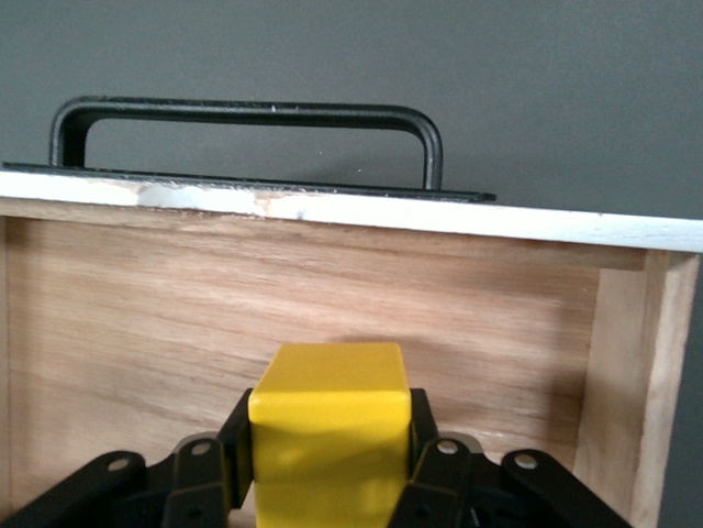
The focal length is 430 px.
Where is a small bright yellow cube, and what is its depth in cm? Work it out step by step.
Position in the image: (327, 404)
Edge pixels: (253, 435), (408, 435)
Span in the image = 408 - 253 = 155 px
True span ≈ 4.5 cm
Distance = focal length × true span / span in the image = 430 × 4.5 / 155 = 12.5 cm
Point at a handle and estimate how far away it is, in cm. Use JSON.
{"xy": [77, 116], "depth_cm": 17.4}
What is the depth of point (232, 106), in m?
0.167
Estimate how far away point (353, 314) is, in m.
0.198
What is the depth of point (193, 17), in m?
0.300
